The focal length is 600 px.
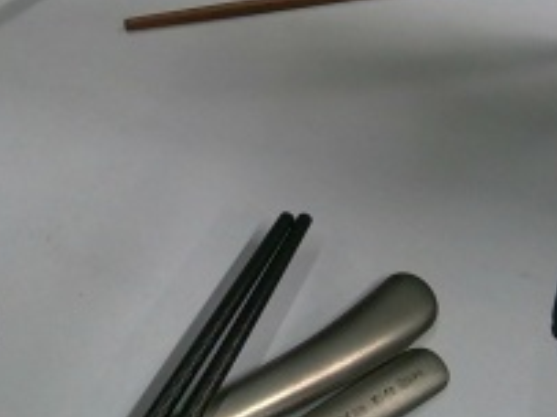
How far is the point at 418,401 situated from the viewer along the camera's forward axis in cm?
16.1

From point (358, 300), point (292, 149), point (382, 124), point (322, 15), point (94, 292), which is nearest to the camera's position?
point (94, 292)

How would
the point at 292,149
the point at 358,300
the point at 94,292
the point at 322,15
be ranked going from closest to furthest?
the point at 94,292 → the point at 358,300 → the point at 292,149 → the point at 322,15

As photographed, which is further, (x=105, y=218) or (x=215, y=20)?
(x=215, y=20)

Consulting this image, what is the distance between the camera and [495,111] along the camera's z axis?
0.264 m

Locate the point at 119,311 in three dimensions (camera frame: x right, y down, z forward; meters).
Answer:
(-0.042, 0.027, 0.156)

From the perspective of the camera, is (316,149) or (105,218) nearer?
(105,218)

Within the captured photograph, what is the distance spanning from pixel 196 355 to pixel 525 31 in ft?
0.869

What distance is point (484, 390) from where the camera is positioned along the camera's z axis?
0.171 metres

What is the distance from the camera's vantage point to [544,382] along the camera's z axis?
179 millimetres

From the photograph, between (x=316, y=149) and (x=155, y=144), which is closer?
(x=155, y=144)

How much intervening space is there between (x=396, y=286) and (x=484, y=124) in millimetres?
108

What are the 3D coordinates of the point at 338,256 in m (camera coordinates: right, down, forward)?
(0.018, 0.015, 0.188)

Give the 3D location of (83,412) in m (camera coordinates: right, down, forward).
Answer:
(-0.046, 0.048, 0.137)

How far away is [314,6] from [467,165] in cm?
10.9

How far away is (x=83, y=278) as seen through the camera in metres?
0.159

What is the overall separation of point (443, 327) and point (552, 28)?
222 mm

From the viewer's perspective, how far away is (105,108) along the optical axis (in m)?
0.204

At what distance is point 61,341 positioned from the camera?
0.146 m

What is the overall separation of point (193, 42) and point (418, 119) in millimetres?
97

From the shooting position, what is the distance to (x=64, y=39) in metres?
0.222

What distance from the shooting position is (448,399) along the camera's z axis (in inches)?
6.56

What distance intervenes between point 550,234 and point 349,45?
0.115 metres
